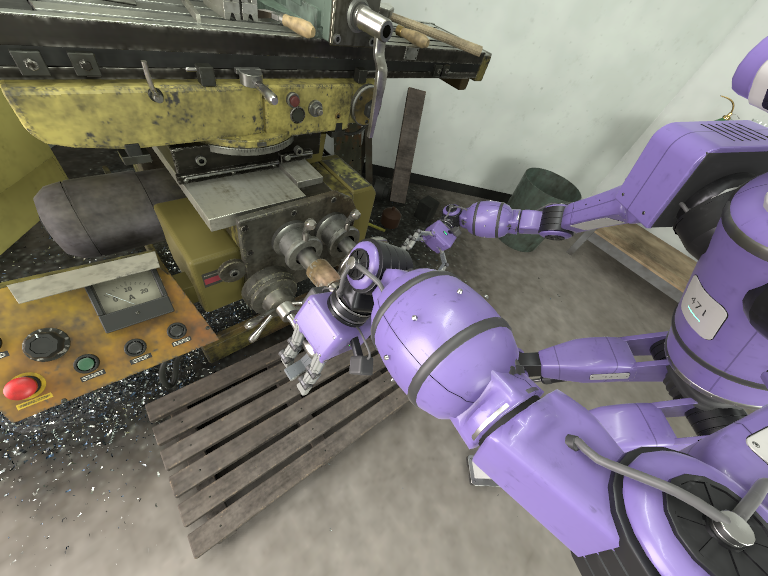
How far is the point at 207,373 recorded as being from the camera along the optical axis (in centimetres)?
115.4

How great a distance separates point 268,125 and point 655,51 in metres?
2.356

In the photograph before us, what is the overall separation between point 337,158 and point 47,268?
4.317 feet

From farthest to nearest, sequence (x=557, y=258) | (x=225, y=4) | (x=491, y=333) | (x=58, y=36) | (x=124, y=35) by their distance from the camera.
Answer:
(x=557, y=258) > (x=225, y=4) > (x=124, y=35) > (x=58, y=36) > (x=491, y=333)

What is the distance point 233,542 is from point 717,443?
1.128 m

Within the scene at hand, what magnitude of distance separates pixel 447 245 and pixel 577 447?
853mm

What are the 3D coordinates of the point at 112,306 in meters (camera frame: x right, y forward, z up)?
(-0.591, 0.665, -0.040)

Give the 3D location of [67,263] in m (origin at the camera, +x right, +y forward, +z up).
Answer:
(-1.348, 1.301, 0.104)

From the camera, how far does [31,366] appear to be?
0.601 meters

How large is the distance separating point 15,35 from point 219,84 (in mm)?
278

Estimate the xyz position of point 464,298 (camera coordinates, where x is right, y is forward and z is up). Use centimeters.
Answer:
(7.4, 27.9, -1.0)

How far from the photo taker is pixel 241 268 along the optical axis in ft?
2.586

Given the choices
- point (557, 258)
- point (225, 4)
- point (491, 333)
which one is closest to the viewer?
point (491, 333)

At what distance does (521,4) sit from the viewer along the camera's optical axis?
1621mm

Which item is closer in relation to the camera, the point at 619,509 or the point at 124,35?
the point at 619,509

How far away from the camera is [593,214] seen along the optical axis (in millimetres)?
756

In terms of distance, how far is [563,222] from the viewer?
0.864 metres

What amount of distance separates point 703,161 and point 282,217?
797 millimetres

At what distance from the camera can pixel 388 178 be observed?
237.0 cm

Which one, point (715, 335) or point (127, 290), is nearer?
point (715, 335)

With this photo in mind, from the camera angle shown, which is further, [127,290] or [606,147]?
[606,147]

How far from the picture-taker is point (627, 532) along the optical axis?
0.178 m

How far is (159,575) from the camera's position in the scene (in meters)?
0.807
